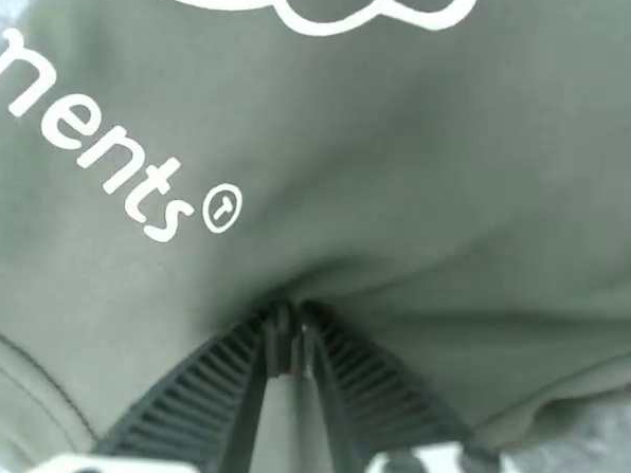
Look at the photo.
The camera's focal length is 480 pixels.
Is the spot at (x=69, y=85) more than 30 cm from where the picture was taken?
No.
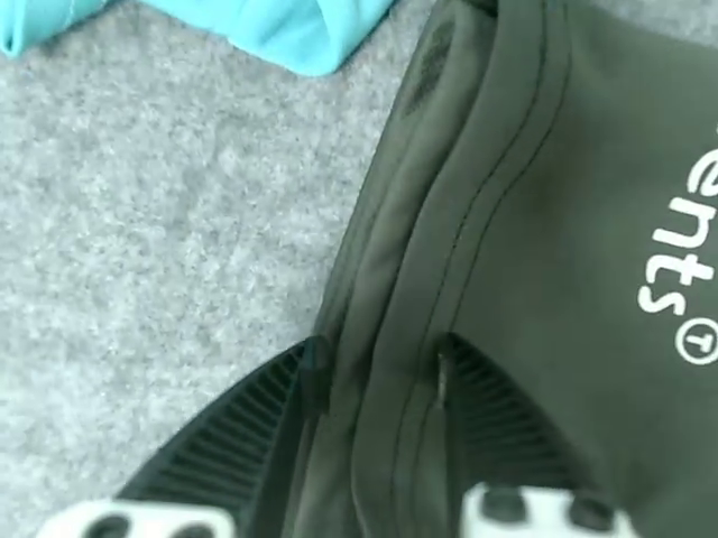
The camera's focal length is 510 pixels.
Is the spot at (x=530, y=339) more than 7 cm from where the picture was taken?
Yes.
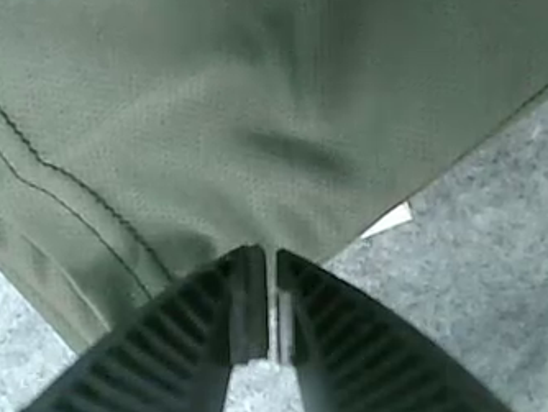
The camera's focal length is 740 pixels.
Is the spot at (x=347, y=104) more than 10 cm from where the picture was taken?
Yes.
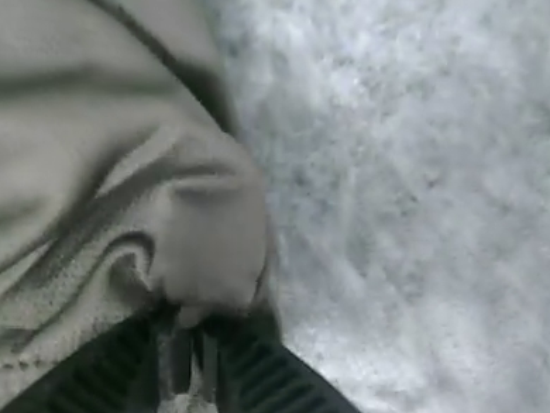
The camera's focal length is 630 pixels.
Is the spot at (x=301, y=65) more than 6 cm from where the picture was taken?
Yes.
